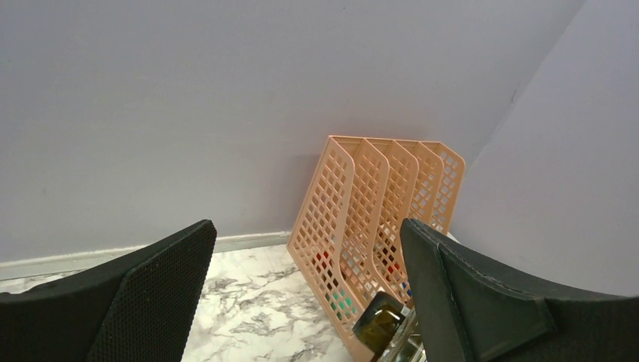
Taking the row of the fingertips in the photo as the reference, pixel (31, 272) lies below it.
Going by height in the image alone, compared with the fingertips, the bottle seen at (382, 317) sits lower.
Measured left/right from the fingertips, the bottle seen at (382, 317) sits 3.2 inches right.
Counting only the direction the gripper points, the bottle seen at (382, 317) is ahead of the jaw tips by 2.1 inches.
